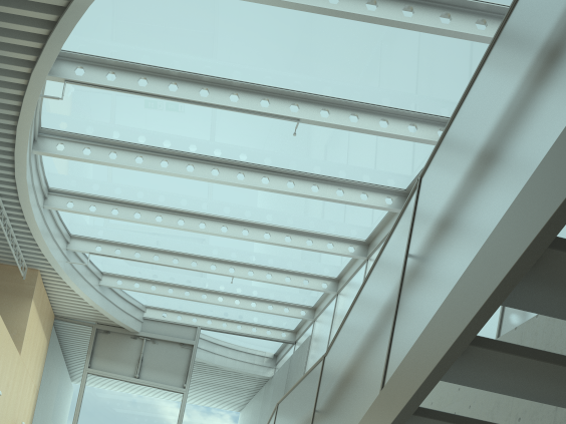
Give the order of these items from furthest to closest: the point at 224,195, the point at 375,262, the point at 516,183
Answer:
the point at 224,195 > the point at 375,262 > the point at 516,183

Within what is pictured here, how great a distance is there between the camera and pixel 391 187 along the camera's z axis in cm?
1098

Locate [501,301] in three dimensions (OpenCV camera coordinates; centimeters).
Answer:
(66, 26, 270)

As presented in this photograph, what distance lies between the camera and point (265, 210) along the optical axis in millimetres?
11998

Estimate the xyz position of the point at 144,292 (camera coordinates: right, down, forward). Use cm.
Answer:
(-242, 131, 1533)

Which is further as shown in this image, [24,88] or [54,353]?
[54,353]

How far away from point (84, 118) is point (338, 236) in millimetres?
4021

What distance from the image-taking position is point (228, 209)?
1209 centimetres

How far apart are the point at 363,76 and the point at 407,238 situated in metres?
5.11

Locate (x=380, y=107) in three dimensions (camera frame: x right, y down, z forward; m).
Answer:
(0.94, -0.94, 9.34)

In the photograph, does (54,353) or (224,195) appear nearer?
(224,195)

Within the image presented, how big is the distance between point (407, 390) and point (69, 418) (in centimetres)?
1379

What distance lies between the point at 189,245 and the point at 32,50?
18.9 ft

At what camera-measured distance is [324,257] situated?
1334 cm

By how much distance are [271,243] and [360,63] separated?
414 cm

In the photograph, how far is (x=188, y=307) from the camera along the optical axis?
16662 millimetres

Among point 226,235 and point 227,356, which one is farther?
point 227,356

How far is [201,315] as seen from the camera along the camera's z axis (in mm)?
17041

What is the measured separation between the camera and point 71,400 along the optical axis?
1602cm

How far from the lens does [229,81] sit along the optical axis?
915 centimetres

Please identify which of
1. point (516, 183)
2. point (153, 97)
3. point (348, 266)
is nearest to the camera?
point (516, 183)

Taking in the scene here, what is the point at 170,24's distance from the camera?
8408 millimetres

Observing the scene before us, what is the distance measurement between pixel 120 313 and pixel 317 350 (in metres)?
3.94
